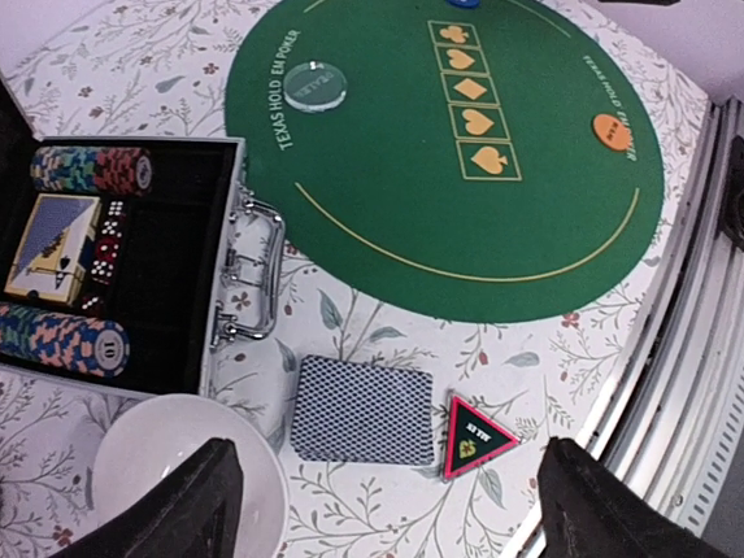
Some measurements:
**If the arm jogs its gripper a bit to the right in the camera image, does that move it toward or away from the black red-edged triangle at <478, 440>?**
Toward

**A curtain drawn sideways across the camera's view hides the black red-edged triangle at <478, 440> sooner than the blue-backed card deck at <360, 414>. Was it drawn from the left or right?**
Right

